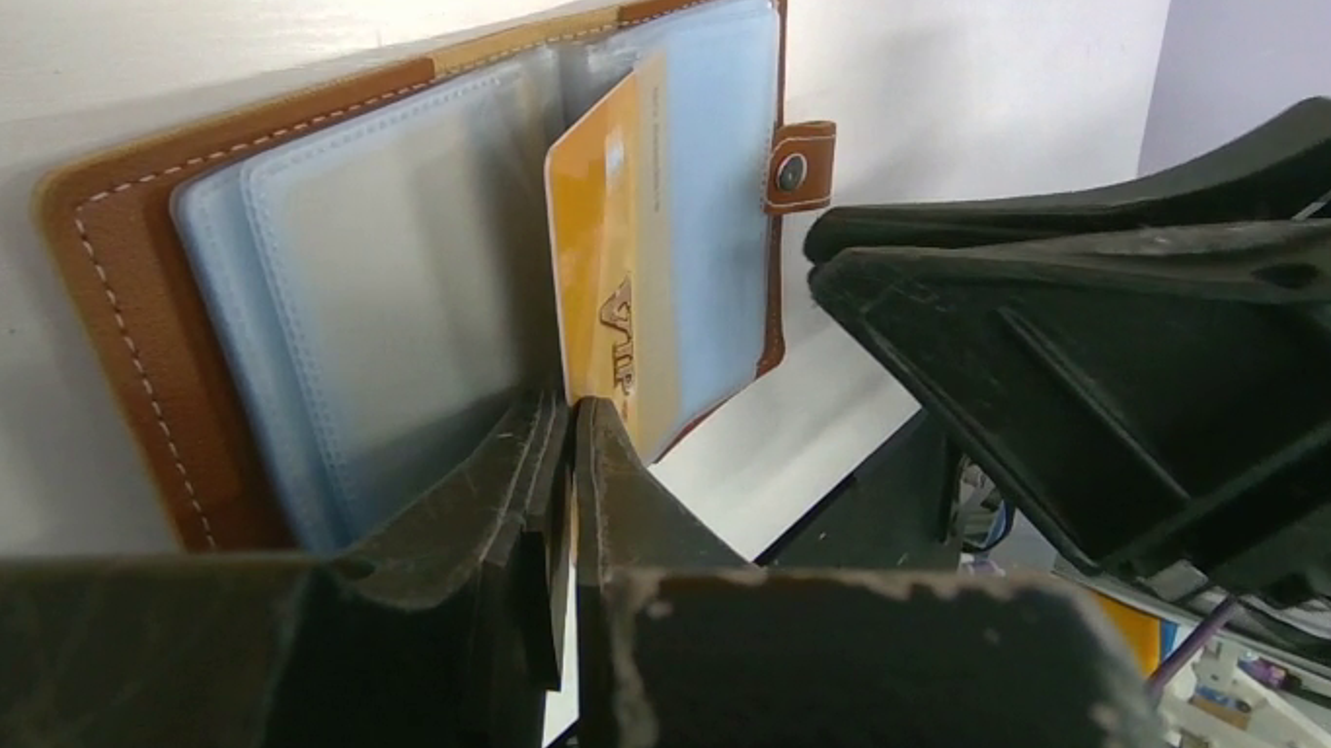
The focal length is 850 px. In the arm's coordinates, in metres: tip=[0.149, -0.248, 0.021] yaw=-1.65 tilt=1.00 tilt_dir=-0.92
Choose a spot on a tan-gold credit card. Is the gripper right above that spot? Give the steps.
Tan-gold credit card: pixel (608, 158)
Going straight down, the gripper lands at: (503, 383)
Offset right in the image ~ 0.009 m
Offset up in the image ~ 0.043 m
Image right, in the arm's axes = (cos(yaw), sin(yaw)) = (cos(-1.65), sin(-1.65)) = (-0.079, -0.997)
Image up, in the arm's axes = (-sin(yaw), cos(yaw)) = (0.997, -0.079)
Move = offset right * image right + offset up * image up = 0.009 * (-0.079, -0.997) + 0.043 * (0.997, -0.079) = (0.042, -0.012) m
Goal = tip + move = (0.149, -0.248) + (0.042, -0.012) = (0.191, -0.260) m
Distance to move = sqrt(0.042**2 + (-0.012)**2) = 0.044 m
Lined up (within 0.02 m)? 0.044 >= 0.02, so no
